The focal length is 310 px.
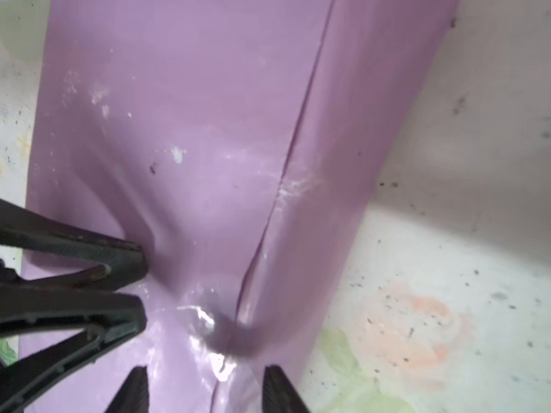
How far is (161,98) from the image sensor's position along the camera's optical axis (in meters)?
0.098

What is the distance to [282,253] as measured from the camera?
0.307ft

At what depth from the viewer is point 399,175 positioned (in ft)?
0.496

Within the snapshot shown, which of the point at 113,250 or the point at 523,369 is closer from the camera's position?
the point at 113,250

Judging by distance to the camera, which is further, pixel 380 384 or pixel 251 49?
pixel 380 384

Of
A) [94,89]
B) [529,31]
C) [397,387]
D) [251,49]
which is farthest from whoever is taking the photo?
[397,387]

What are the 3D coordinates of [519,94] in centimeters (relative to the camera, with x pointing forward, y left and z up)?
(13.5, -8.5, 3.8)

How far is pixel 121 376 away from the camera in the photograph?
0.403 feet

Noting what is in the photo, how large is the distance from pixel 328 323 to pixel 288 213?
0.100 meters

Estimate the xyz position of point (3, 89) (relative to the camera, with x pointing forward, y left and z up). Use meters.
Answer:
(0.264, 0.276, 0.114)

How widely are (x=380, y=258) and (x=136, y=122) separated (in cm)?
12.1

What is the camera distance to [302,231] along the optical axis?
0.097m

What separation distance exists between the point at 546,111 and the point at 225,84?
115 mm

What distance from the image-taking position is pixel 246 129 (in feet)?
0.291

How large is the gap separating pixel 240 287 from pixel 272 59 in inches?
2.41

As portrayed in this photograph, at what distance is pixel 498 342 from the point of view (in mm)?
147

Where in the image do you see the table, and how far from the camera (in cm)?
(489, 344), 14.8 cm

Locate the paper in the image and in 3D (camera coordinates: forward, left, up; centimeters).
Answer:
(201, 79), at (9.2, 2.3, 3.6)

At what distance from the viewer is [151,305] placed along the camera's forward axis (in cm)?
11.5
